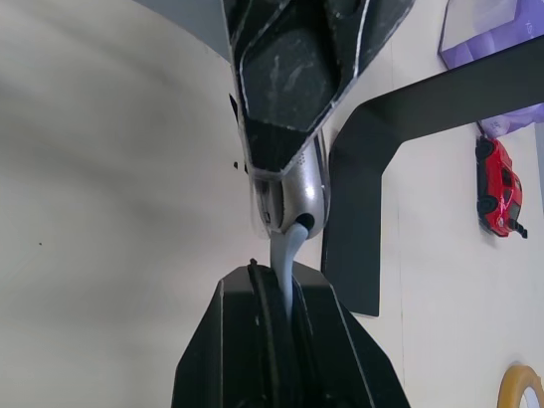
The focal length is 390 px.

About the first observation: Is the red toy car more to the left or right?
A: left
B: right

B

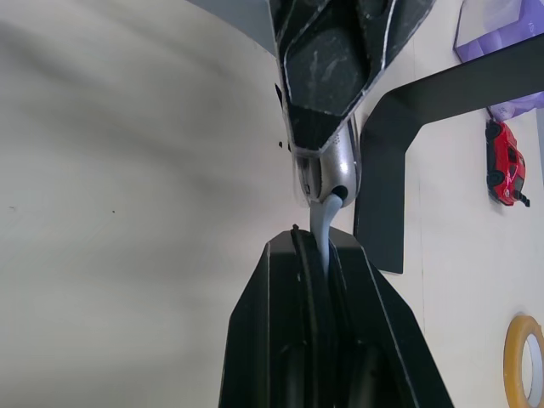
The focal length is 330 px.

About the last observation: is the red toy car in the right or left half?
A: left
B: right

B

